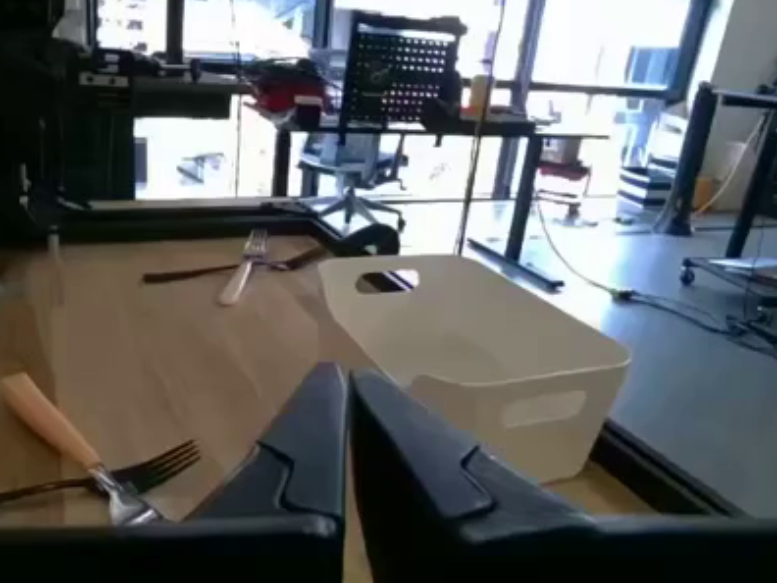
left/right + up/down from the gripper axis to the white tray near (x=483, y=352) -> Right: 5.2 inches / down: 6.7 inches
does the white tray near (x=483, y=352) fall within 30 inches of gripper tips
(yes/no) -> Yes
